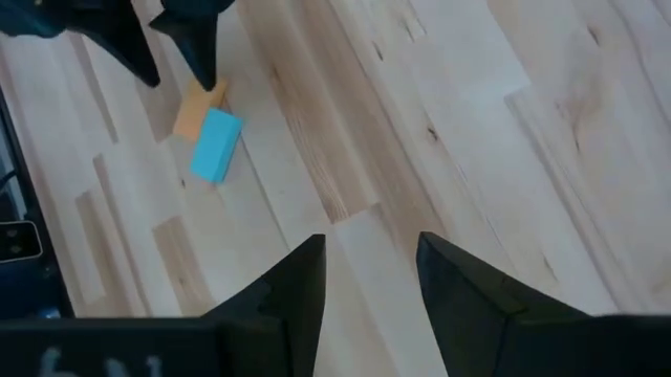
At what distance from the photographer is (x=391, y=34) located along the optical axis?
26.2 cm

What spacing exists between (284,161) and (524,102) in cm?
18.8

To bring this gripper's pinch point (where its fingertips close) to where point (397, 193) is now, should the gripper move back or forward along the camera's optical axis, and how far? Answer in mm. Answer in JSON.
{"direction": "forward", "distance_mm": 151}

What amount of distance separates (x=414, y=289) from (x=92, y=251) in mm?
340

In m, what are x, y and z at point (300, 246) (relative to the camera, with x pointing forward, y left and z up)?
(0.092, 0.010, -0.015)

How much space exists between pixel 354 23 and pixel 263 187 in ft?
0.511

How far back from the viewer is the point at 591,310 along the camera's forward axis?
0.723 ft

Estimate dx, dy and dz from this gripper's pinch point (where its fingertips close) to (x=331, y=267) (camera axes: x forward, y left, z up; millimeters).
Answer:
(168, 16, -44)

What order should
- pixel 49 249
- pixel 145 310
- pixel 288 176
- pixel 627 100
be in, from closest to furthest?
pixel 627 100 → pixel 288 176 → pixel 145 310 → pixel 49 249

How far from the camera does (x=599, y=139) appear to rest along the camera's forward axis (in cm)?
22.0

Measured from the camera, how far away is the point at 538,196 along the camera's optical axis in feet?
0.756

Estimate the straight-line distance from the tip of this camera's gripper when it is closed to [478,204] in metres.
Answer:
0.161

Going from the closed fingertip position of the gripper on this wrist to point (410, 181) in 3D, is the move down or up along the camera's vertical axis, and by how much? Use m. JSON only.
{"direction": "up", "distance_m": 0.026}

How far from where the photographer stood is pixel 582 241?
22.2cm

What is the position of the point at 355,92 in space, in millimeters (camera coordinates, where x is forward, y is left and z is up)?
(271, -14, 79)

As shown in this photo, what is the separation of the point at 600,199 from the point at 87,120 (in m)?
0.475

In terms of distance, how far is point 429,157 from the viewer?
25.3 centimetres

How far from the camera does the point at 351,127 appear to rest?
0.893 ft

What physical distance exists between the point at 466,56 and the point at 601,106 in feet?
0.306

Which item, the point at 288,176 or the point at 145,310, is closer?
the point at 288,176

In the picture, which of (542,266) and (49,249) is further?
(49,249)

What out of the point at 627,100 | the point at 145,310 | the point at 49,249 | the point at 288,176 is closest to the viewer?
the point at 627,100

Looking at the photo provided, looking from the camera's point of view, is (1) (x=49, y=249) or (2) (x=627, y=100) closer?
(2) (x=627, y=100)

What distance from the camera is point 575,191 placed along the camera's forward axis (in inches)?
8.80

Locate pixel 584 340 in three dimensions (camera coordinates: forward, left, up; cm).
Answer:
(4.1, -3.0, -1.9)

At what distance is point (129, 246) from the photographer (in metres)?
0.346

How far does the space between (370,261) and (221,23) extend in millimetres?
253
